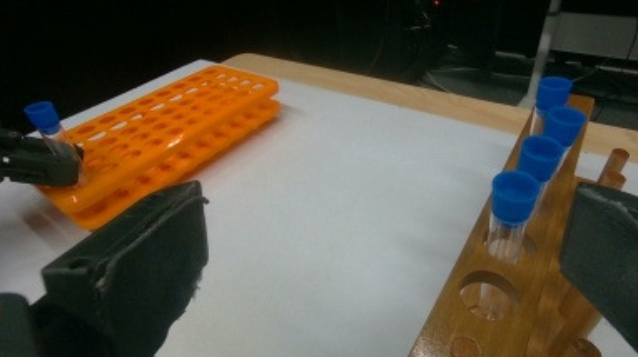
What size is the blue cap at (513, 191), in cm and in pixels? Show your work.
Physical span ≈ 1.9 cm
Edge pixels: (504, 220), (520, 173)
Span in pixels = √((520 − 504)² + (220 − 173)²) = 50 px
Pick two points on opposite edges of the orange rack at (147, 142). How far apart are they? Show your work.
Physical span ≈ 23.8 cm
Edge pixels: (51, 197), (261, 77)
Span in pixels = √((261 − 51)² + (197 − 77)²) = 242 px
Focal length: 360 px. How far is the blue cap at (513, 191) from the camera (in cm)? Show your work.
Distance from the camera = focal length × physical span ÷ span in pixels = 360 × 1.9 ÷ 50 = 13.7 cm
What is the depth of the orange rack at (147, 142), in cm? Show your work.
Distance from the camera = focal length × physical span ÷ span in pixels = 360 × 23.8 ÷ 242 = 35.4 cm
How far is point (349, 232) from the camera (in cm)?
29.2
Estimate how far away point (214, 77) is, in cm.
44.8
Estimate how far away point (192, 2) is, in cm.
129.5
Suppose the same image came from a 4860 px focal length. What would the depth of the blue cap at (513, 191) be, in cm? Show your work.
Distance from the camera = focal length × physical span ÷ span in pixels = 4860 × 1.9 ÷ 50 = 184.7 cm
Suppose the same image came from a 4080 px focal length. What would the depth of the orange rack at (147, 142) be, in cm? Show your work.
Distance from the camera = focal length × physical span ÷ span in pixels = 4080 × 23.8 ÷ 242 = 401.3 cm
